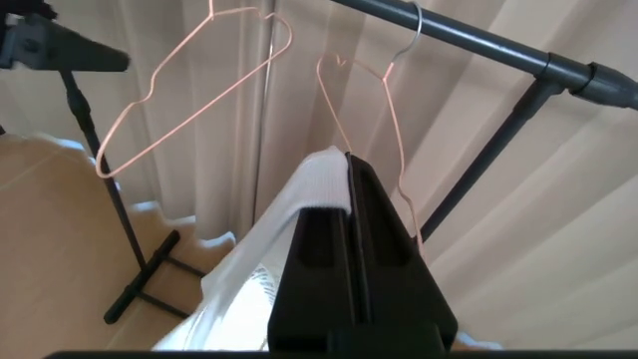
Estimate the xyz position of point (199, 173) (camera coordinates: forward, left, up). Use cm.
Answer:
(109.5, 39.7, 2.3)

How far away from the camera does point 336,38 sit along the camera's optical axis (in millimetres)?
662

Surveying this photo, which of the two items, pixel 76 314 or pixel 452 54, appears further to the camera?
pixel 76 314

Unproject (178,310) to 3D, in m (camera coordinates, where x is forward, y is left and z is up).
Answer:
(1.192, 0.512, -0.483)

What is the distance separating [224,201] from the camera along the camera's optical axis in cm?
124.4

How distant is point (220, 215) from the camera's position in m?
1.307

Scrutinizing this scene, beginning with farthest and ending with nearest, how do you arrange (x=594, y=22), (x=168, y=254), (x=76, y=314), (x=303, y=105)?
(x=168, y=254) > (x=76, y=314) > (x=303, y=105) > (x=594, y=22)

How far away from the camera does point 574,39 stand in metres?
0.534

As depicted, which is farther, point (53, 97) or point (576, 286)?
point (53, 97)

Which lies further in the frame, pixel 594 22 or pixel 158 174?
pixel 158 174

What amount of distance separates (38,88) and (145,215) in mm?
633

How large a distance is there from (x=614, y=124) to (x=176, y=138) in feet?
3.651

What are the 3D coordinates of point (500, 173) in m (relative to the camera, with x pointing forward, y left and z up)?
(0.731, -0.415, 0.015)

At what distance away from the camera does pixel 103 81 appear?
1.014 m

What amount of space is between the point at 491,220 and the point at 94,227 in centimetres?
148.2

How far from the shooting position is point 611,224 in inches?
28.26

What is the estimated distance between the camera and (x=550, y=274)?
2.953ft

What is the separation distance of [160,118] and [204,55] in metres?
0.333

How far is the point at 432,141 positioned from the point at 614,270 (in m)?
0.585

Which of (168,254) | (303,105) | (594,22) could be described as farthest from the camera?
(168,254)

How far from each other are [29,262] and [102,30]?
0.938m

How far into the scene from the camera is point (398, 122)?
29.40 inches

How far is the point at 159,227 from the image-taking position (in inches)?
55.56
